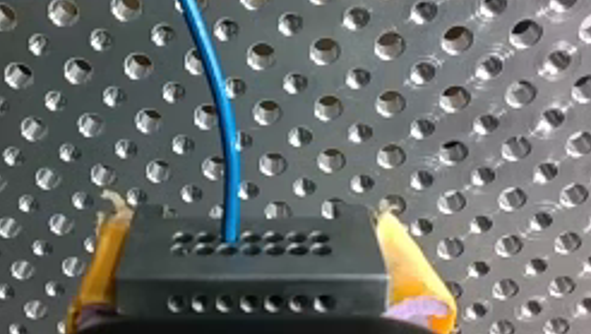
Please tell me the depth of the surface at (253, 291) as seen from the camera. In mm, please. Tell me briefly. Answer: It's about 100 mm away.
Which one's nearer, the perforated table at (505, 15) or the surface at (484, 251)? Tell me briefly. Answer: The perforated table at (505, 15) is closest.
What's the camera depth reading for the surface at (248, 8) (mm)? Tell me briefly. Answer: 220 mm or so.
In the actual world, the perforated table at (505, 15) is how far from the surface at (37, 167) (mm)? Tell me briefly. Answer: I'd say 163 mm.
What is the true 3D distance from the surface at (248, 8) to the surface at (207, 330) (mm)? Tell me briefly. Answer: That's roughly 154 mm.
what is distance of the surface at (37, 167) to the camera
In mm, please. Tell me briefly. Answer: Somewhere near 249 mm.
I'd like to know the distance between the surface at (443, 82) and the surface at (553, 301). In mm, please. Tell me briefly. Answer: They're about 103 mm apart.
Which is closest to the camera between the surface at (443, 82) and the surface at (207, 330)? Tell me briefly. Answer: The surface at (207, 330) is nearer the lens.
